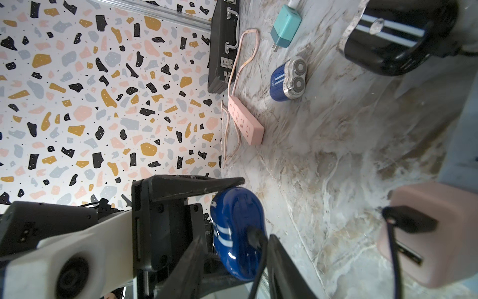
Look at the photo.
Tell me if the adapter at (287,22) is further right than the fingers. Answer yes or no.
yes

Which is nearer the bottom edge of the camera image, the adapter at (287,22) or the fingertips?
the fingertips

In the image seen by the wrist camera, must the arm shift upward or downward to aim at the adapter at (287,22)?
up

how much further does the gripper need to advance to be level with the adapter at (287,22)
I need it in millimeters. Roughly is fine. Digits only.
262

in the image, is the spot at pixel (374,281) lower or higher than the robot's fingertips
lower

